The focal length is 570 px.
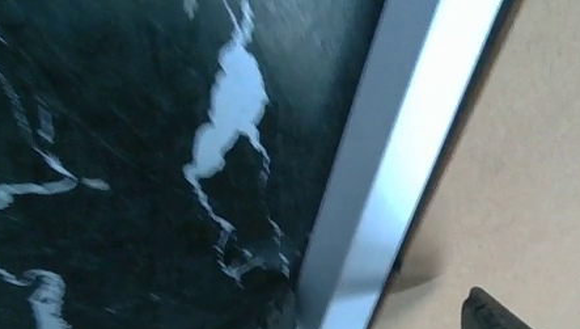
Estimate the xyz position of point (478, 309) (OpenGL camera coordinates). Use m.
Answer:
(0.040, -0.030, -0.112)

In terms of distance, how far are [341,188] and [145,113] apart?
0.150 feet

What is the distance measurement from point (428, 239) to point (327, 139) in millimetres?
42

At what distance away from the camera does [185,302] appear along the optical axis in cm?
13.5

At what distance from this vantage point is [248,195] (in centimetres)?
12.6

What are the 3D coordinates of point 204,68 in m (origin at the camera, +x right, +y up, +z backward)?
(-0.014, 0.017, -0.106)

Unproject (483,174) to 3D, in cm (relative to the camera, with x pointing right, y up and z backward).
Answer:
(5.1, -0.3, -14.3)

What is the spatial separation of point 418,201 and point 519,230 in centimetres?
5.4

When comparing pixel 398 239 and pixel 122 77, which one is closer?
pixel 122 77

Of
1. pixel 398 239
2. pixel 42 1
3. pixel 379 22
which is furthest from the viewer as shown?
pixel 398 239

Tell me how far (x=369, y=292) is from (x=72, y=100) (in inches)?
3.26

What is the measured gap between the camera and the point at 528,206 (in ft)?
0.530

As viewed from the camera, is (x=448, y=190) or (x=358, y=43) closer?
(x=358, y=43)

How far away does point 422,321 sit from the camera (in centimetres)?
16.9

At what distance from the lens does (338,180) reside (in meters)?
0.130

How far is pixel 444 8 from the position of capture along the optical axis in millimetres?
105

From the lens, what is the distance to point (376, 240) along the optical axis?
0.436 feet

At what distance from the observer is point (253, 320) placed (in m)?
0.111

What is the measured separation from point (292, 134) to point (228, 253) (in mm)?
32

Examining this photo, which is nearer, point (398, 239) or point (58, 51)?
point (58, 51)

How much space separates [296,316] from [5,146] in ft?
0.261

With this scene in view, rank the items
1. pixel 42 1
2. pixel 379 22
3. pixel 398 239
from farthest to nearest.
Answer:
pixel 398 239 → pixel 379 22 → pixel 42 1

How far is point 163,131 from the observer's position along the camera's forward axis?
0.358 feet
